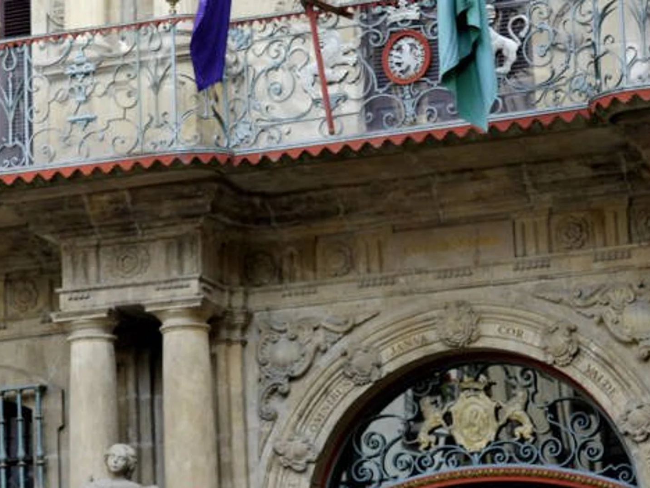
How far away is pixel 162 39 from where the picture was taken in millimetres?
18614

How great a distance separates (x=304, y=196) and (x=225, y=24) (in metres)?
1.37

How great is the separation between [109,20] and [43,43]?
2.50 feet

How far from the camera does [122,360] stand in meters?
19.3

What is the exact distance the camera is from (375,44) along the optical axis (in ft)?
60.3

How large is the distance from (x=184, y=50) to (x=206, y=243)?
4.18 feet

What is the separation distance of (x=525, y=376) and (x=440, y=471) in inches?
33.2

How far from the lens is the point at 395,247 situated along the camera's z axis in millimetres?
18967

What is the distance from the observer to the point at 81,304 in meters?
18.8

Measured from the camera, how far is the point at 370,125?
18.3 meters

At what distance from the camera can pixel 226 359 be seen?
1905 cm

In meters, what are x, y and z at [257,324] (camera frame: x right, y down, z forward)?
(-0.45, 0.54, 19.14)

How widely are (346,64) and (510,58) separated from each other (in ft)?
3.72

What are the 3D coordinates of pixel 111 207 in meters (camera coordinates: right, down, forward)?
(-1.40, -0.24, 18.63)

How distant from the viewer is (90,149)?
60.7 ft

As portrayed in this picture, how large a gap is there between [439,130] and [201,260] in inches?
77.2

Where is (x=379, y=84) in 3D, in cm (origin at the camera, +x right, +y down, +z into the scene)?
(35, -103, 1834)

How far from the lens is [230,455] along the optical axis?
18.9 m
